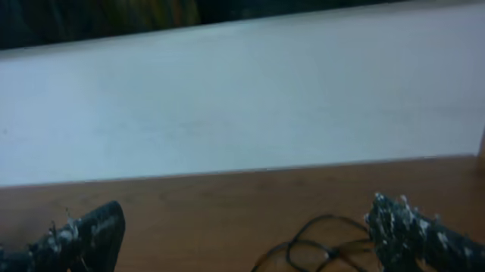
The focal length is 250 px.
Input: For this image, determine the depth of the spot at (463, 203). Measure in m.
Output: 0.456
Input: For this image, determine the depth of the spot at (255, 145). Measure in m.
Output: 0.631
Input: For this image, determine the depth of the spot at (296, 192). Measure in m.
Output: 0.546
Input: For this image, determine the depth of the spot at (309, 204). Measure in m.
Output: 0.501
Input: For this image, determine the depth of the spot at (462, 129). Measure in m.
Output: 0.603
